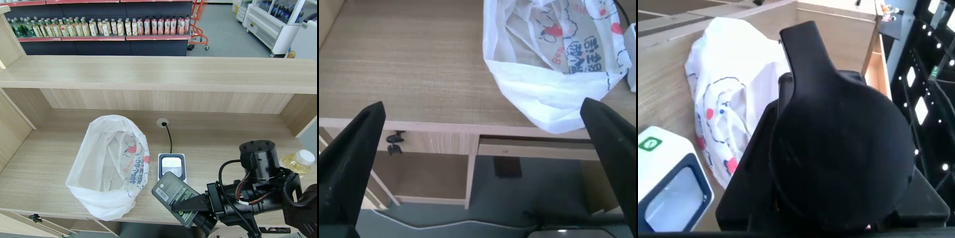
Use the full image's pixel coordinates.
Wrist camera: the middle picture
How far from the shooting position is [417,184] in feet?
2.96

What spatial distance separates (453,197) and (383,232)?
304mm

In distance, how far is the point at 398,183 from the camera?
0.89 meters

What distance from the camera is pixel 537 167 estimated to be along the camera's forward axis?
1095 mm

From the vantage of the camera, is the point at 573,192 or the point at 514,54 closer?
the point at 514,54

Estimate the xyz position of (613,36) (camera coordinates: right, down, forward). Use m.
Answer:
(0.220, -0.134, 0.427)

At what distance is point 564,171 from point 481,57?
2.598 feet

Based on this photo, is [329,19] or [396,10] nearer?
[329,19]

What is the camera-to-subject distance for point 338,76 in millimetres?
420

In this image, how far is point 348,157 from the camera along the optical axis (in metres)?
0.09

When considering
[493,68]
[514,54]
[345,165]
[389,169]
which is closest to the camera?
[345,165]

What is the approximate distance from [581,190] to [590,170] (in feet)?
0.33

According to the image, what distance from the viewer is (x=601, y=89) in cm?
37.6

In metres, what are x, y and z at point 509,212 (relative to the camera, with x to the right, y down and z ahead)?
(0.122, 0.361, 0.988)

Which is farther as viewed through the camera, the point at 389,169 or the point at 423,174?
the point at 423,174

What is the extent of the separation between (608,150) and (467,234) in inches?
36.57

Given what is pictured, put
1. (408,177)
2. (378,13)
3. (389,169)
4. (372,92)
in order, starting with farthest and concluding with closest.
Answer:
(408,177)
(389,169)
(378,13)
(372,92)

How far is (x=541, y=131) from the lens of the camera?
1.344 feet

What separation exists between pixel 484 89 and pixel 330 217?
37.2cm

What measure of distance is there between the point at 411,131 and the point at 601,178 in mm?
796

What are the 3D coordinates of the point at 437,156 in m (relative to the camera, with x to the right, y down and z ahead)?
(-0.155, 0.145, 0.977)

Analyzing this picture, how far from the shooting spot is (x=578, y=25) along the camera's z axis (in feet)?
1.65

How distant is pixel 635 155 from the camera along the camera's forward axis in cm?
9.4
